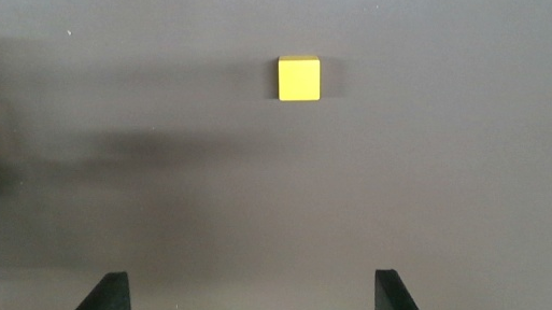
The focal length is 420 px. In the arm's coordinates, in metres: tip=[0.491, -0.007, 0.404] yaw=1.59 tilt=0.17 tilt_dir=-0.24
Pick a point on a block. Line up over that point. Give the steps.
Block: at (297, 71)
Spot straight below the gripper: (280, 93)
Error right in the picture ~ 0.022 m
Error up in the picture ~ 0.028 m
Picture right, in the arm's axes = (cos(yaw), sin(yaw)) = (cos(1.59), sin(1.59)) = (-0.019, 1.000)
Picture up, in the arm's axes = (-sin(yaw), cos(yaw)) = (-1.000, -0.019)
Move = error right * picture right + error up * picture up = 0.022 * (-0.019, 1.000) + 0.028 * (-1.000, -0.019) = (-0.028, 0.021) m
Goal = tip + move = (0.491, -0.007) + (-0.028, 0.021) = (0.463, 0.014) m
Length of the move = sqrt((-0.028)**2 + 0.021**2) = 0.035 m
Lined up already (within 0.02 m)? 0.035 >= 0.02, so no
